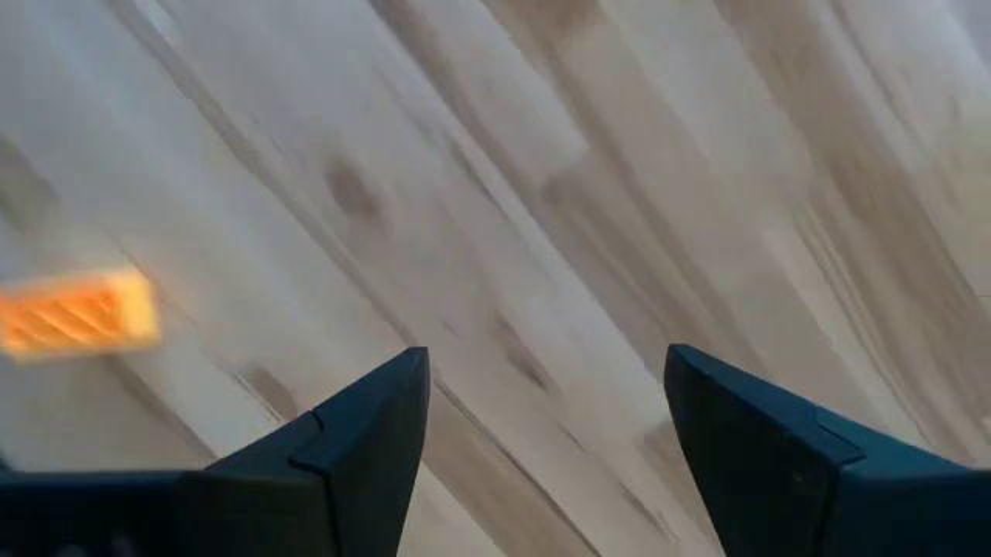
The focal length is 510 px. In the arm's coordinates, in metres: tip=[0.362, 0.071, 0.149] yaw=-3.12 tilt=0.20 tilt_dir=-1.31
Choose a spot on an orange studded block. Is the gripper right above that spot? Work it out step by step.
Orange studded block: at (87, 314)
Where the gripper would land: (541, 267)
Offset right in the picture ≈ -0.221 m
Offset up in the picture ≈ -0.020 m
Picture right, in the arm's axes = (cos(yaw), sin(yaw)) = (cos(-3.12), sin(-3.12)) = (-1.000, -0.022)
Picture up, in the arm's axes = (-sin(yaw), cos(yaw)) = (0.022, -1.000)
Move = offset right × picture right + offset up × picture up = -0.221 × (-1.000, -0.022) + (-0.020) × (0.022, -1.000) = (0.221, 0.025) m
Goal = tip + move = (0.362, 0.071) + (0.221, 0.025) = (0.583, 0.096) m
Length of the move = √(0.221² + 0.025²) = 0.222 m
Lined up (within 0.02 m)? 0.222 ≥ 0.02, so no
